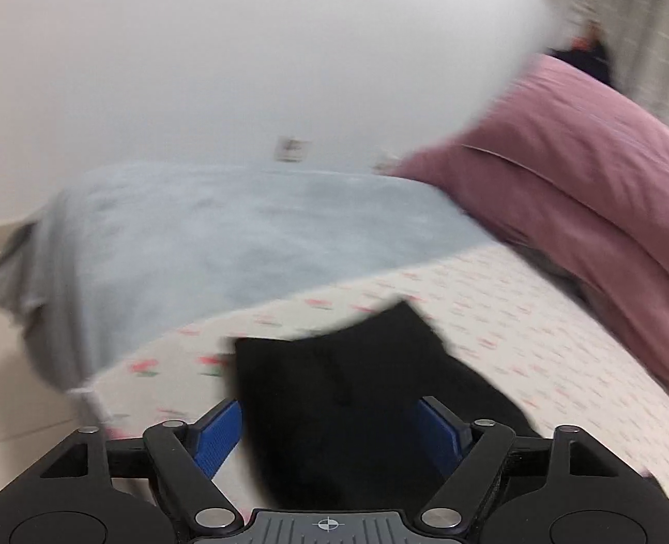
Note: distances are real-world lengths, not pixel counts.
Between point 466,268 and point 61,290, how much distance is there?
0.453 m

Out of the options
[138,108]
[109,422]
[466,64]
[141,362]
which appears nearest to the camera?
[109,422]

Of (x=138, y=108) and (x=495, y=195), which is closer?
(x=495, y=195)

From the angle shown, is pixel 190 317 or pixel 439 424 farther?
pixel 190 317

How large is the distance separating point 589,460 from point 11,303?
47.3 cm

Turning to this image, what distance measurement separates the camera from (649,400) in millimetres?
405

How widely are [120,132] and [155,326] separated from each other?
87.8 cm

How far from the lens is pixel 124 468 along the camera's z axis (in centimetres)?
7.8

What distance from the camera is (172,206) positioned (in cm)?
31.0

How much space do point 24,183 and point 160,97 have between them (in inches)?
16.74

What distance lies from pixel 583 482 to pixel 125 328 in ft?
0.773

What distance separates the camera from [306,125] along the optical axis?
47.17 inches

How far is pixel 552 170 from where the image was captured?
1.890ft

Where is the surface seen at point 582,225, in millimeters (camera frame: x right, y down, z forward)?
(420, -88, 554)

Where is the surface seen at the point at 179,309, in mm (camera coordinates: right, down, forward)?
(-100, 23, 234)

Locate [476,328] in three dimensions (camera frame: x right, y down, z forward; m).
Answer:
(0.146, 0.056, 0.375)

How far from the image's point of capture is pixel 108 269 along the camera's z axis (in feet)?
0.767

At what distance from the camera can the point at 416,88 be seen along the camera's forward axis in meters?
1.375

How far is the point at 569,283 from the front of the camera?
1.996ft

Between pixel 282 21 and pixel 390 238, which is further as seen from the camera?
pixel 282 21

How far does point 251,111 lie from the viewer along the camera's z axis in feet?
3.460

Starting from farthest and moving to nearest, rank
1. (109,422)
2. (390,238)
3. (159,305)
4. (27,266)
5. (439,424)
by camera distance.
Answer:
1. (390,238)
2. (27,266)
3. (159,305)
4. (109,422)
5. (439,424)

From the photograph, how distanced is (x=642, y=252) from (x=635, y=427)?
12.32 inches
